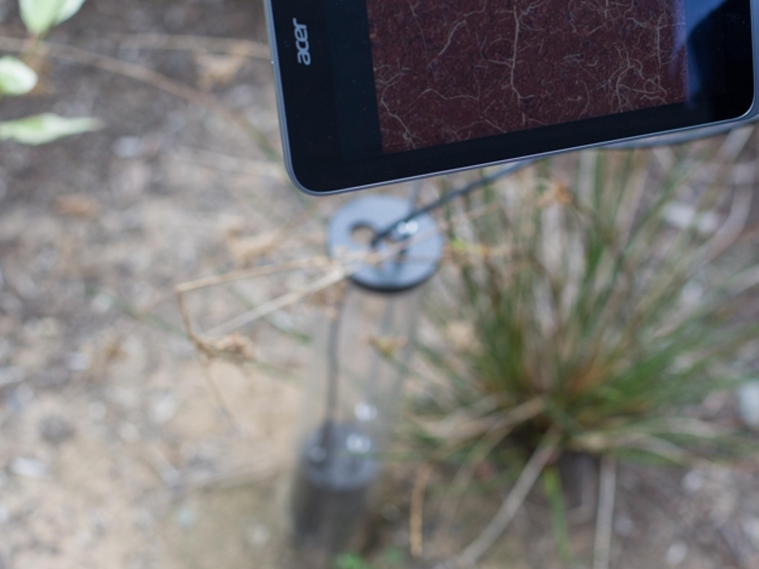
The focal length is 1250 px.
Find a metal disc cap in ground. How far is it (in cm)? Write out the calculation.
Location: (403, 237)
Edges: (331, 217), (437, 266)
Apparent size = sqrt((437 - 331)^2 + (266 - 217)^2) = 117 px
Real size: about 6.4 cm
Depth = focal length * real size / apparent size = 1250 * 6.4 / 117 = 68.4 cm
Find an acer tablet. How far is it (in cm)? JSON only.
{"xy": [509, 8], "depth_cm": 55.8}
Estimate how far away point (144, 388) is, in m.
0.905
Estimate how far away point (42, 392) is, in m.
0.884
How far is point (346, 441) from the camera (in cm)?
80.3
